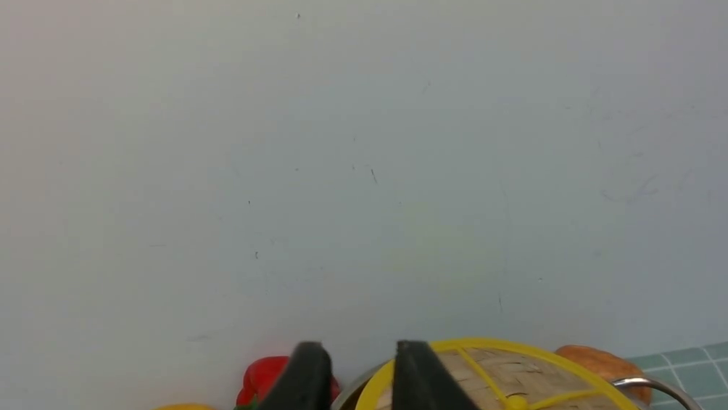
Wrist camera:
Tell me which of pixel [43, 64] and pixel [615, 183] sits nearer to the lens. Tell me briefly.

Closer: pixel [43, 64]

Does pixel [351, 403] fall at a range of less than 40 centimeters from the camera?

Nope

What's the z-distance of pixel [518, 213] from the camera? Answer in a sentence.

It's about 59.6 centimeters away.

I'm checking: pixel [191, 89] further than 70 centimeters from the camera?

Nope

